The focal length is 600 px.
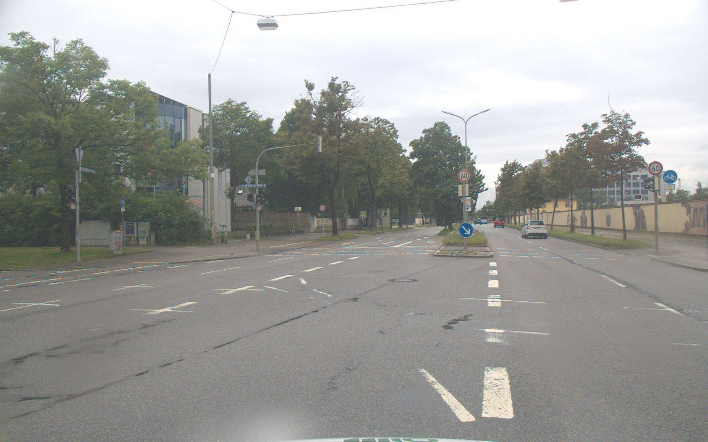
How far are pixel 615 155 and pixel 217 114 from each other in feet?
107

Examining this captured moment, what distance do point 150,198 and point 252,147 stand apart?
11425 mm

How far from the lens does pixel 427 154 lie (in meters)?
61.8

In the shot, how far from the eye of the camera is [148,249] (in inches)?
1368

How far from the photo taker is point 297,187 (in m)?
69.3

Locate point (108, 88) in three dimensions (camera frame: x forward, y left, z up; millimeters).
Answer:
(28258, 11923, 5822)

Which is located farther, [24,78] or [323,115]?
[323,115]

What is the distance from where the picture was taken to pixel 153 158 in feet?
99.2

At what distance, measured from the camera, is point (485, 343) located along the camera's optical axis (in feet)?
24.3

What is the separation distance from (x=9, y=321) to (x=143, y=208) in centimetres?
3198

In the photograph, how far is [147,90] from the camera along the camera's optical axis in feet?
94.9

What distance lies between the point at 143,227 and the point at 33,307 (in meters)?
29.0

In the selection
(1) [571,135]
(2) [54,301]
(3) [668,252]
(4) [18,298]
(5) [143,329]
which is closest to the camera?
(5) [143,329]

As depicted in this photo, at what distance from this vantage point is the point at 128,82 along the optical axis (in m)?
28.2

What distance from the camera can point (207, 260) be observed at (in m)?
27.7

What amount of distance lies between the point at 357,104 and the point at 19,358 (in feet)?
152

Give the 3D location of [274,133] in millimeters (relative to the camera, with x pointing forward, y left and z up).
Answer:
(59189, 8528, 7964)

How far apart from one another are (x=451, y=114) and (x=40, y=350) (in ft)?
152

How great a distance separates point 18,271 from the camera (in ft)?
79.1

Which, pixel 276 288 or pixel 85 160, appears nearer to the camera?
pixel 276 288

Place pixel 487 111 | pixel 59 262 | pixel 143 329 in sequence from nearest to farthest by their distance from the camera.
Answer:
pixel 143 329 → pixel 59 262 → pixel 487 111

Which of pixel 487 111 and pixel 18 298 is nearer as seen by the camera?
pixel 18 298

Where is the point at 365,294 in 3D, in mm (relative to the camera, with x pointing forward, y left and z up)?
(12352, -113, -1515)
